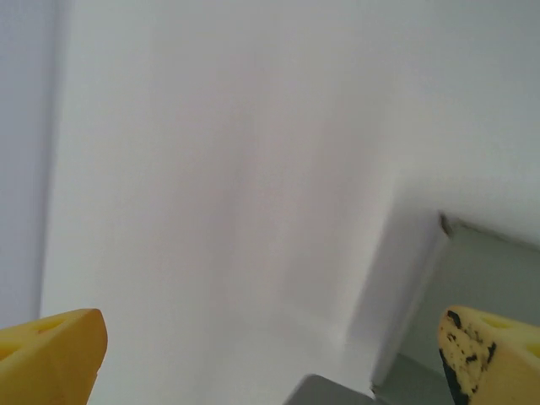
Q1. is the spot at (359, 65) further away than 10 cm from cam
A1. Yes.

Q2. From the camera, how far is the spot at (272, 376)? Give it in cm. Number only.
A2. 27.7

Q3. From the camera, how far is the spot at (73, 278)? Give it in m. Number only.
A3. 0.425

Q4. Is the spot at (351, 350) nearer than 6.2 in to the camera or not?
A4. No.

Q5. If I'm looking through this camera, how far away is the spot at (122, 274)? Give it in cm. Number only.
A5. 37.1

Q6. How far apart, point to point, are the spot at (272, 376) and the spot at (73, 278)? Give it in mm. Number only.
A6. 300

